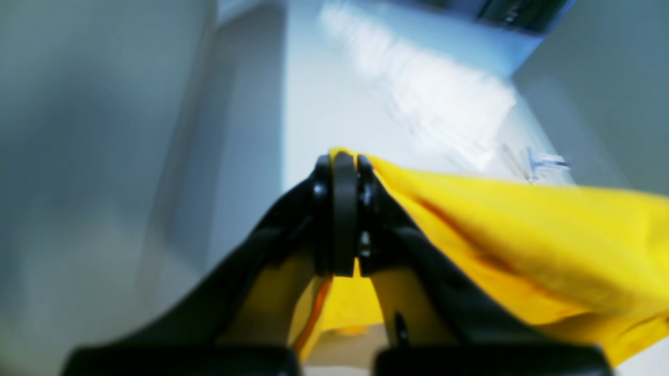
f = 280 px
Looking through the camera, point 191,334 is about 1.9 inches away.
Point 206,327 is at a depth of 2.0 inches.
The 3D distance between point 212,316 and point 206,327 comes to 0.1 inches.
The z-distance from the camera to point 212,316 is 2.1 inches.
